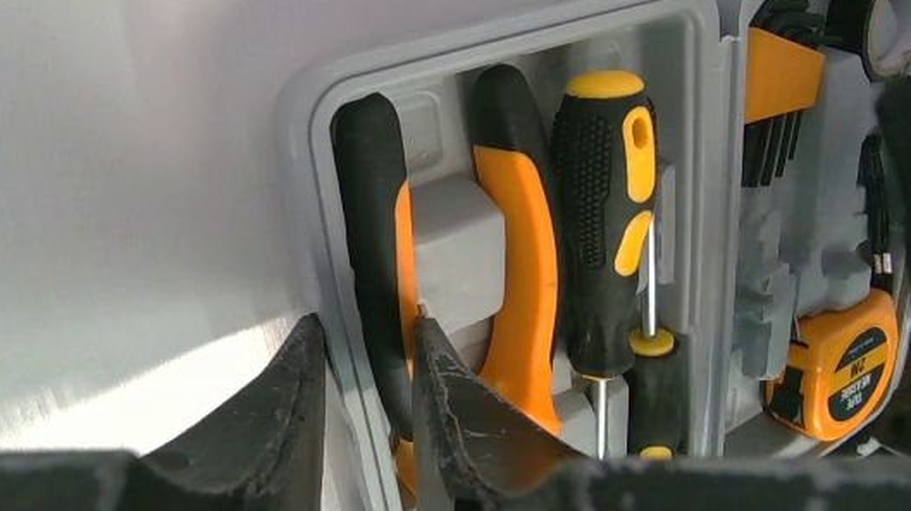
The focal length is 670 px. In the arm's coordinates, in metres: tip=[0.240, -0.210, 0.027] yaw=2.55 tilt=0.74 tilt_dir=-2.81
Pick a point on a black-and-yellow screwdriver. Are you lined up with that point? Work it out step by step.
Black-and-yellow screwdriver: at (605, 141)
Spot straight below the gripper: (368, 334)
Gap right in the picture ≈ 0.053 m
Gap up in the picture ≈ 0.040 m
Picture right, in the arm's axes = (cos(yaw), sin(yaw)) = (cos(2.55), sin(2.55)) = (-0.830, 0.558)
Picture up, in the arm's axes = (-sin(yaw), cos(yaw)) = (-0.558, -0.830)
Move = gap right * picture right + gap up * picture up = 0.053 * (-0.830, 0.558) + 0.040 * (-0.558, -0.830) = (-0.066, -0.004) m
New position = tip + move = (0.240, -0.210) + (-0.066, -0.004) = (0.174, -0.214) m
Distance to move = sqrt((-0.066)^2 + (-0.004)^2) = 0.066 m
Lined up (within 0.02 m)? 0.066 >= 0.02, so no
